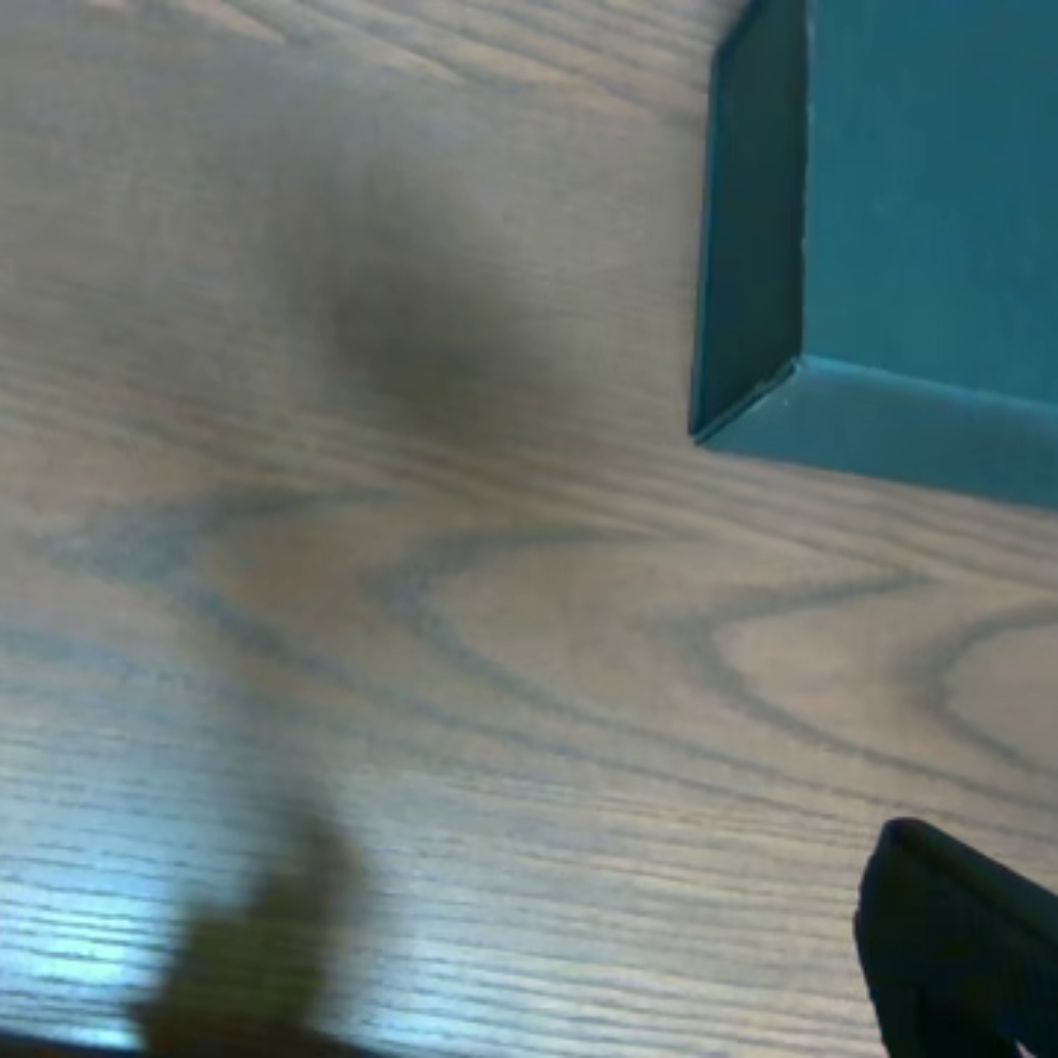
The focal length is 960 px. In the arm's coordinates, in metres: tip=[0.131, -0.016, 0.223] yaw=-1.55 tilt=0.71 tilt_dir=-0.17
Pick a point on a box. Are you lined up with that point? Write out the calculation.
Box: pixel (1018, 318)
Spot straight below the gripper: (295, 795)
Gap right in the image ≈ 0.223 m
Gap up in the image ≈ 0.153 m
Image right, in the arm's axes = (cos(yaw), sin(yaw)) = (cos(-1.55), sin(-1.55)) = (0.021, -1.000)
Image up, in the arm's axes = (-sin(yaw), cos(yaw)) = (1.000, 0.021)
Move = gap right × image right + gap up × image up = 0.223 × (0.021, -1.000) + 0.153 × (1.000, 0.021) = (0.158, -0.220) m
New position = tip + move = (0.131, -0.016) + (0.158, -0.220) = (0.289, -0.236) m
Length of the move = √(0.158² + (-0.220)²) = 0.271 m
Lined up (within 0.02 m)? 0.271 ≥ 0.02, so no
